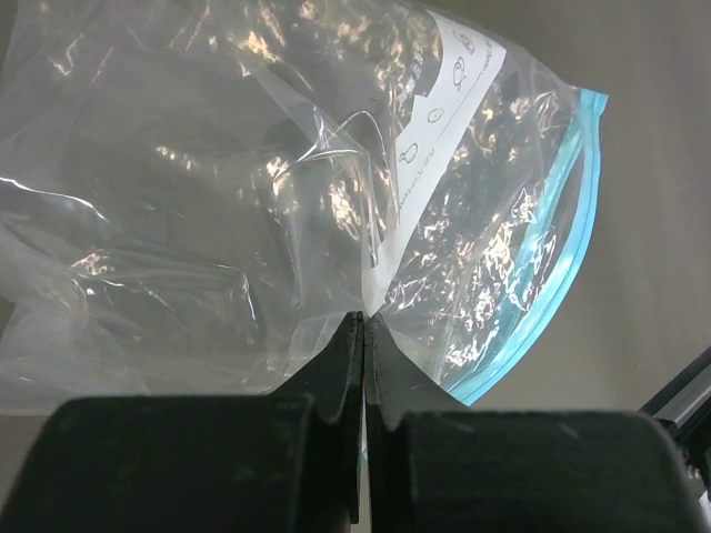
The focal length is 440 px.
Can you tell how far the spot at (652,203) is from the camera? Give it in inches. No need to be exact. Format: JSON
Answer:
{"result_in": 16}
Estimate the distance from the camera to the spot at (111,87). Give it in inches. No need to be exact. Format: JSON
Answer:
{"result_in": 7}
Which one is closer to the lens, the spot at (611,504) or the spot at (174,76), in this image? Format: JSON
Answer:
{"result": "spot at (611,504)"}
